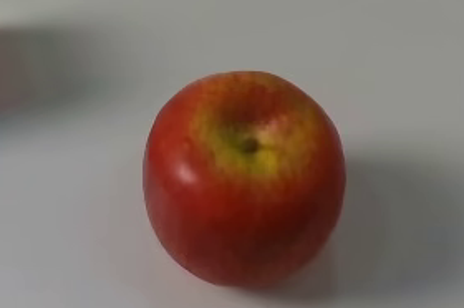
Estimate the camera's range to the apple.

13.8 inches

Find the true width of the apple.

2.9 inches

